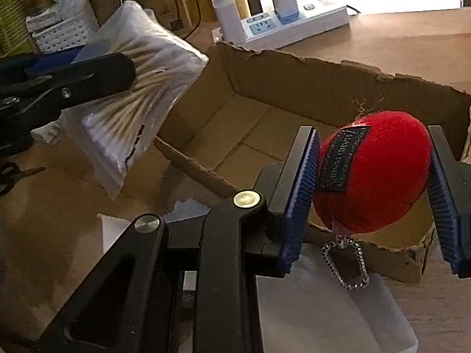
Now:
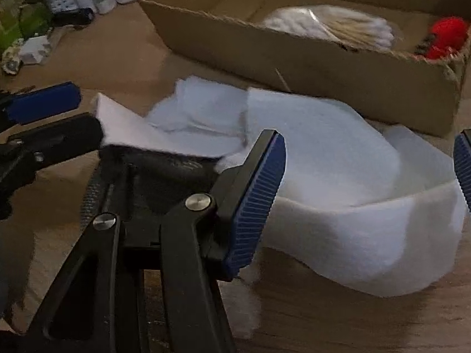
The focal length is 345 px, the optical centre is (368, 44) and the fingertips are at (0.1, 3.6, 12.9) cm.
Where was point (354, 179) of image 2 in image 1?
[325, 343]
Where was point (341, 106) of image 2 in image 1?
[318, 259]
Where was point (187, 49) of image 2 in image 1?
[186, 168]
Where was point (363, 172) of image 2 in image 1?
[333, 338]
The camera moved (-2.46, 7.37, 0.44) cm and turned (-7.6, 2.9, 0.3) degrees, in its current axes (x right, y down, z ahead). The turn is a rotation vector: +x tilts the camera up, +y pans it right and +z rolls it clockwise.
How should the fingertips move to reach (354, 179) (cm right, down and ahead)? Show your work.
Same point in image 1: (325, 343)
Lens distortion: too large to triangulate
Depth by eye ≈ 14.3 cm
Right of the camera ≈ -0.6 cm
Down from the camera ≈ 5.9 cm
Offset = (right, down, depth) - fingertips = (-0.6, 5.9, 14.3) - (0.1, 3.6, 12.9) = (-0.7, 2.3, 1.4) cm
Between the fingers? no
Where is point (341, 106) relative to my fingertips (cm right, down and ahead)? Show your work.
Same point in image 1: (318, 259)
Lens distortion: too large to triangulate
Depth by eye ≈ 16.8 cm
Right of the camera = (x - centre x) · depth / focal length = (341 - 368) · 16.8 / 345 = -1.3 cm
Down from the camera = (y - centre y) · depth / focal length = (106 - 44) · 16.8 / 345 = 3.0 cm
Offset = (right, down, depth) - fingertips = (-1.3, 3.0, 16.8) - (0.1, 3.6, 12.9) = (-1.4, -0.6, 3.9) cm
Between the fingers? no
